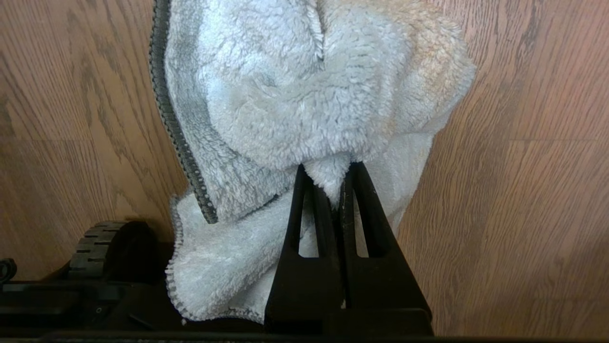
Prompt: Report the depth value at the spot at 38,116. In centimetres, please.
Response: From the viewpoint of this photo, the spot at 38,116 is 45.6 centimetres away.

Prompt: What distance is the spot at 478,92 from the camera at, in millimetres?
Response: The camera is separated from the spot at 478,92 by 401 millimetres.

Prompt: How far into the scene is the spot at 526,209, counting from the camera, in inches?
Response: From where the picture was taken, the spot at 526,209 is about 18.8 inches away.

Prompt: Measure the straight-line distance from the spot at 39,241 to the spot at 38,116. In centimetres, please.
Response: Going straight from the spot at 39,241 to the spot at 38,116 covers 25.0 centimetres.

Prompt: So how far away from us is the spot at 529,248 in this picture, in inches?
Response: From where the picture was taken, the spot at 529,248 is about 20.2 inches away.

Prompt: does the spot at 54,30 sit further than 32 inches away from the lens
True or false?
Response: false

